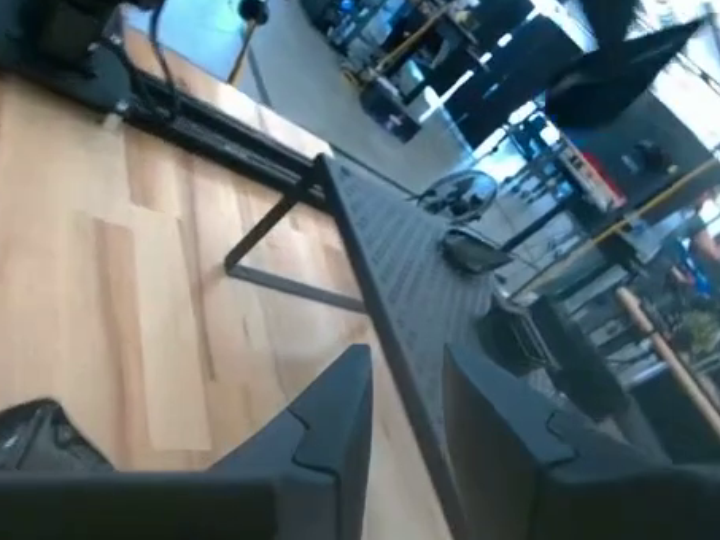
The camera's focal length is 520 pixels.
[request] Which of these is closer to the viewer: the point at column 595, row 291 or the point at column 377, row 169?
[reply] the point at column 595, row 291
[request] The point at column 480, row 437 or the point at column 307, row 296, which one's closer?
[reply] the point at column 480, row 437
[request] Work out how far the point at column 441, row 29 is from the camera's viewpoint.
[reply] 4.18 m
[request] Along the viewing direction, how far away is the point at column 464, row 150?
[reply] 4.44 m
[request] What's the distance to the point at column 382, row 137 from the camera position?
[reply] 3.98 m
